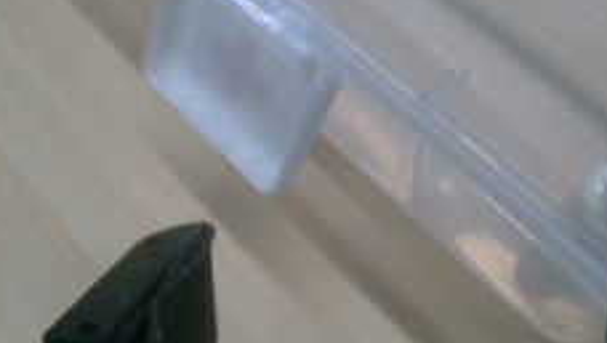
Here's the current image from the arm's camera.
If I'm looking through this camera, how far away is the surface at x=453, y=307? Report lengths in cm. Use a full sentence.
The camera is separated from the surface at x=453, y=307 by 21.6 cm.
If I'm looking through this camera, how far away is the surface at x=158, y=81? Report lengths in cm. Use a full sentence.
The camera is separated from the surface at x=158, y=81 by 20.8 cm.
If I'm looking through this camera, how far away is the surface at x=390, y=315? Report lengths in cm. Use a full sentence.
The camera is separated from the surface at x=390, y=315 by 21.9 cm.
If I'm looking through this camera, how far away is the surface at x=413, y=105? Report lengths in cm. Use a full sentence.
The camera is separated from the surface at x=413, y=105 by 14.6 cm.
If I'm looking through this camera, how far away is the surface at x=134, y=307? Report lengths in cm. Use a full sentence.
The camera is separated from the surface at x=134, y=307 by 7.3 cm.
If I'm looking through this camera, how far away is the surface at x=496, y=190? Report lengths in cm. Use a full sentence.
The camera is separated from the surface at x=496, y=190 by 13.6 cm.
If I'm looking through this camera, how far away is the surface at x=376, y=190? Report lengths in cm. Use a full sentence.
The estimated depth of the surface at x=376, y=190 from the camera is 23.8 cm.
